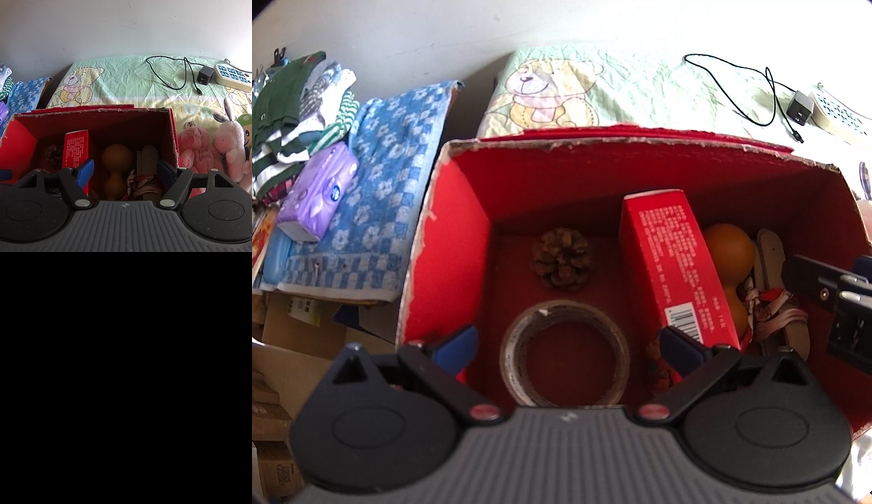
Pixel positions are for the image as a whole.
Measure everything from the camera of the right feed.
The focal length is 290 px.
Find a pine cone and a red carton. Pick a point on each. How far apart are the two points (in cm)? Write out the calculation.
Pine cone: pixel (562, 258), depth ≈ 23.1 cm
Red carton: pixel (674, 272), depth ≈ 17.0 cm
Difference in the image plane ≈ 7.1 cm
Depth difference = 23.1 - 17.0 = 6.1 cm
Total distance = sqrt(difference in the image plane^2 + depth difference^2) = sqrt(7.1^2 + 6.1^2) = 9.4 cm
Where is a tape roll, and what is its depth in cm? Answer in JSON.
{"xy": [566, 351], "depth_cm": 23.4}
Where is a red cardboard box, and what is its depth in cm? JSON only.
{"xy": [446, 248], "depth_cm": 17.5}
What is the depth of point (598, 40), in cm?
47.5
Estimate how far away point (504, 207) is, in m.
0.23
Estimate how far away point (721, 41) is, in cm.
37.6
